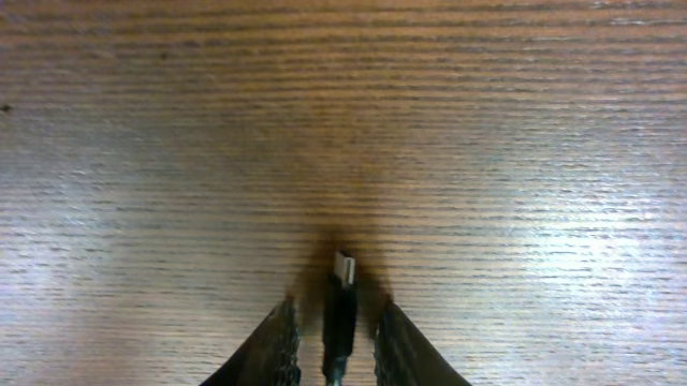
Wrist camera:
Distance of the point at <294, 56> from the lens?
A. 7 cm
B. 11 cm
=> A
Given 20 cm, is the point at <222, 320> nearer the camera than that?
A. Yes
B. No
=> A
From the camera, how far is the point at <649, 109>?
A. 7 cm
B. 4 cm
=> A
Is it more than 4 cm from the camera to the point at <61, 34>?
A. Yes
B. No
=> A
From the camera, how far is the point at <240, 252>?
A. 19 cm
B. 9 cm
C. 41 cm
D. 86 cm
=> B
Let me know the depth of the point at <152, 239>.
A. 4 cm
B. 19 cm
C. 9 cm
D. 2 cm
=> C
